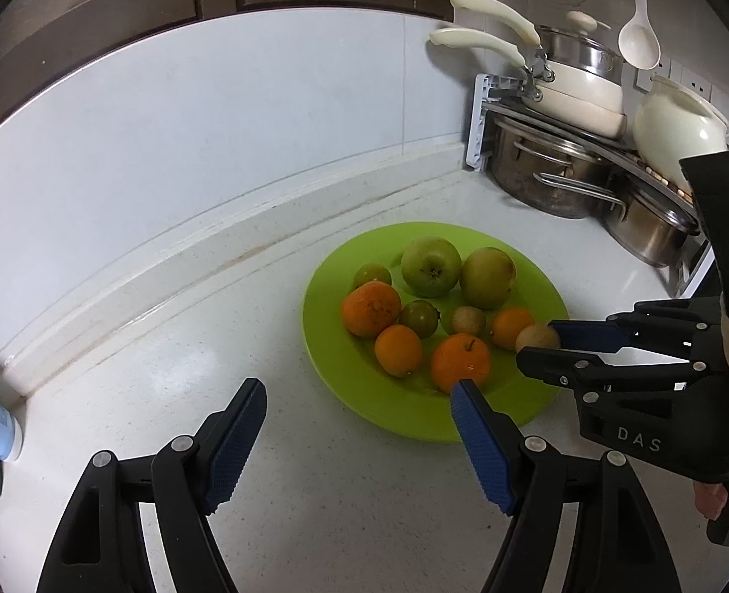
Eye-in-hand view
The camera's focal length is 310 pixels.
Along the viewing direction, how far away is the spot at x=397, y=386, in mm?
approximately 192 mm
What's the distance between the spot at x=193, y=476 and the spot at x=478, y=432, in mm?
approximately 85 mm
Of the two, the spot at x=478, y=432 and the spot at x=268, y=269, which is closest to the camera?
the spot at x=478, y=432
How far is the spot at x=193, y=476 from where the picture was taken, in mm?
approximately 62 mm
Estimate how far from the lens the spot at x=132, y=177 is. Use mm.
approximately 193 mm
